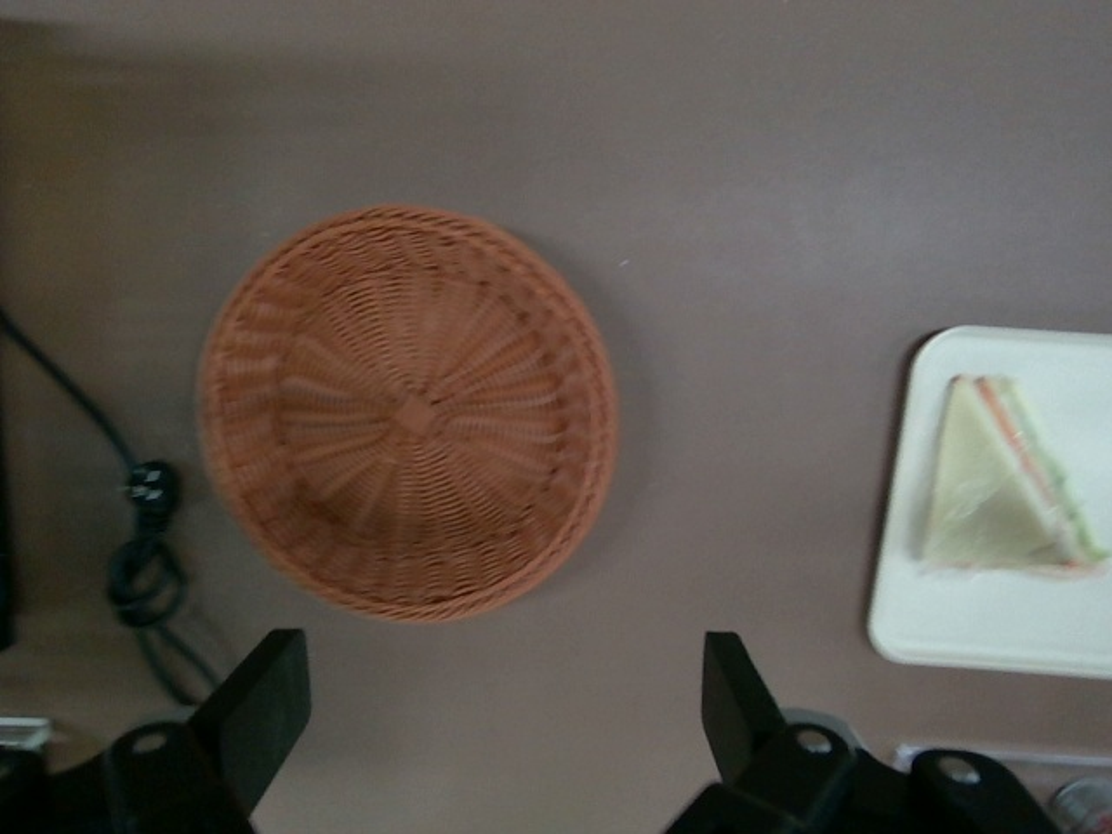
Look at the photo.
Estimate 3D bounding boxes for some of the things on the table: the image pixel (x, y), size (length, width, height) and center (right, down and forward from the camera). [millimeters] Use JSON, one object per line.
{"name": "round wicker basket", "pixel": [410, 414], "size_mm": [283, 282, 58], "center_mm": [-103, 2, 493]}

